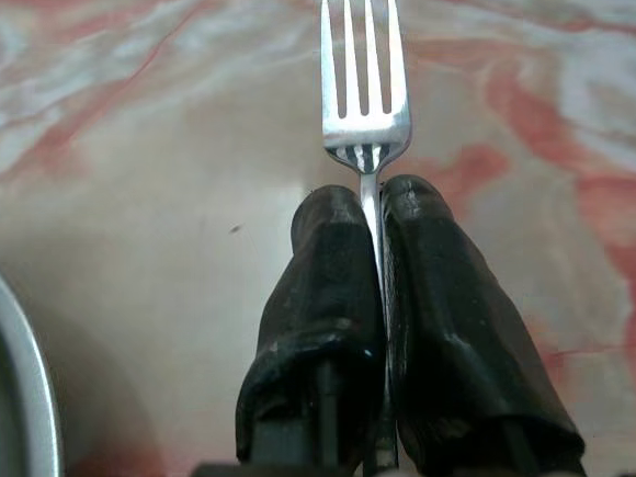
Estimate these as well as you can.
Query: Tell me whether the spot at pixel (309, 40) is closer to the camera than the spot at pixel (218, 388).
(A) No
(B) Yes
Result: A
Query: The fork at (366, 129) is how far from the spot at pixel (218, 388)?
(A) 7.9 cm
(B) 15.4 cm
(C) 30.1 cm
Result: A
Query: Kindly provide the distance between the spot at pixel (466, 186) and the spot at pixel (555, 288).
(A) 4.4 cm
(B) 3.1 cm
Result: A
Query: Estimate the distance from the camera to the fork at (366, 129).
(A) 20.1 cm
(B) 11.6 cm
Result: B
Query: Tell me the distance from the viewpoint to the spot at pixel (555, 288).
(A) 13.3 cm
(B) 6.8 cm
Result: A
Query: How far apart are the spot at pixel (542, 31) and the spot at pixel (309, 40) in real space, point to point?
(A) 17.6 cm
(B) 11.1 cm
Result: B
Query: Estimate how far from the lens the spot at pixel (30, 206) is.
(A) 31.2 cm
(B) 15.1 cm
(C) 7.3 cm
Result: B
